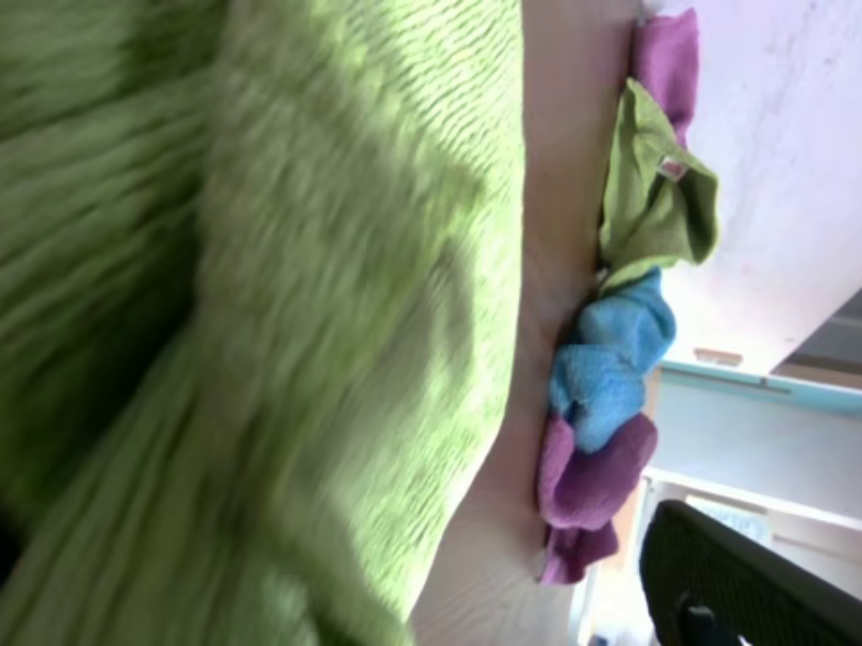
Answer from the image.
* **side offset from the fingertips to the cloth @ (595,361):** Right by 0.157 m.
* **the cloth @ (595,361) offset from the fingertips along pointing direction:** 0.283 m.
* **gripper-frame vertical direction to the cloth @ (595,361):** Down.
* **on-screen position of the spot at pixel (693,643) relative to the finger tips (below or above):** Below.
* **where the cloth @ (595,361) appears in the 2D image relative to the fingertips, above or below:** Above.
